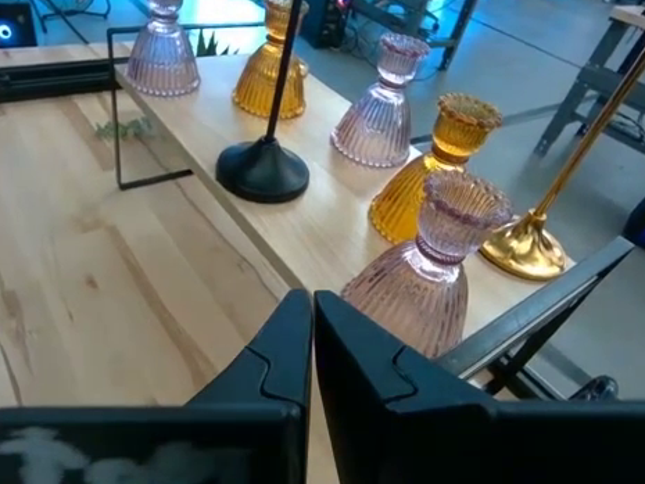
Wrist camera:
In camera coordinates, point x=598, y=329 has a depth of 180.2 cm.
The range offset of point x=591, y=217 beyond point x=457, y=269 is 217.2 cm.
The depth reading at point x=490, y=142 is 282.4 cm.
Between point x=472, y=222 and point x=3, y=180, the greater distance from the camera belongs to point x=3, y=180.
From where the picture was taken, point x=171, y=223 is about 48.2 cm away.
